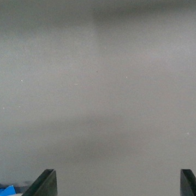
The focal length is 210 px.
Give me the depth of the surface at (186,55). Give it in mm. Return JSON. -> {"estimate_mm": 501}
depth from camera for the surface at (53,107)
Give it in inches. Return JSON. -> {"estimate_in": 22.8}
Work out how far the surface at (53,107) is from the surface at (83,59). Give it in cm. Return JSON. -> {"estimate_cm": 15.1}
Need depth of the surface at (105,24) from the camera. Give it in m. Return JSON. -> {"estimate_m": 0.520}
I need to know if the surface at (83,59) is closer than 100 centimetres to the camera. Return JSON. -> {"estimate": true}
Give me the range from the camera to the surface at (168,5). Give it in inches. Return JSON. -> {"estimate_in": 19.2}
